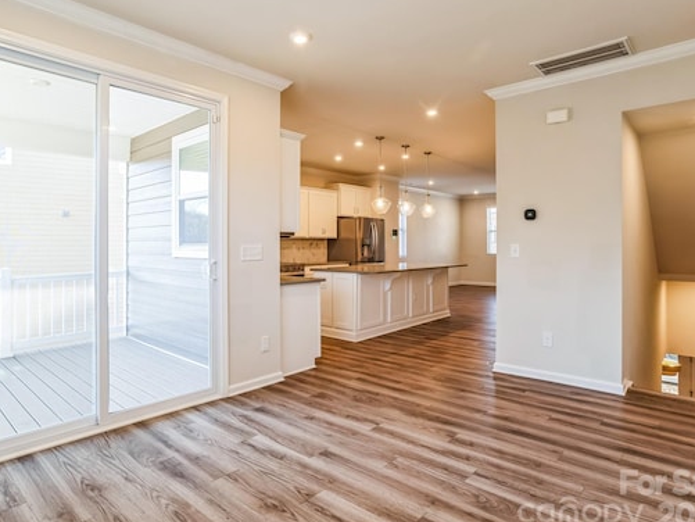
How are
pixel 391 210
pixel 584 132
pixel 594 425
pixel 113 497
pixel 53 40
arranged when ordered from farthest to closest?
pixel 391 210 > pixel 584 132 > pixel 594 425 > pixel 53 40 > pixel 113 497

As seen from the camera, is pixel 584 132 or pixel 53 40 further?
pixel 584 132

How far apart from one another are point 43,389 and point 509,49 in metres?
4.09

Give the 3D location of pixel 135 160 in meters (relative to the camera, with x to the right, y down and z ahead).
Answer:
(-1.59, -0.75, 3.07)

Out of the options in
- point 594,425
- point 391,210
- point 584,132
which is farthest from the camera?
point 391,210

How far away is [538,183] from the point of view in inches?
157

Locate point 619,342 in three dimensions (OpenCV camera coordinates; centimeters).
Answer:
(221, 66, 366)

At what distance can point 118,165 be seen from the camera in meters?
2.91

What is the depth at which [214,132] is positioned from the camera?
3.34m

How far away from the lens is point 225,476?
225 cm

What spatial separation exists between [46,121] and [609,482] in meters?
3.90

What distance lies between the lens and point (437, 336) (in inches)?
233

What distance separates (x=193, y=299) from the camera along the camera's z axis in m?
3.48

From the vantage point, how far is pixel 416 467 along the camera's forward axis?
2.40m

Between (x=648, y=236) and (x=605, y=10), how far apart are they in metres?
3.09

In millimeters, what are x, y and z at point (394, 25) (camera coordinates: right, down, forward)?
(312, -1597, 2894)

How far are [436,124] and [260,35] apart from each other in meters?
2.85

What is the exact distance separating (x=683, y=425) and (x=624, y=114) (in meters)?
2.39

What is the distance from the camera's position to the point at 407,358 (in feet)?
15.5

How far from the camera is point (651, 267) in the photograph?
5179 mm

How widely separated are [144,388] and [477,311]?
632 cm

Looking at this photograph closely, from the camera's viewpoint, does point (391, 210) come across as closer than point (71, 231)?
No

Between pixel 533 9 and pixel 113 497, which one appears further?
pixel 533 9
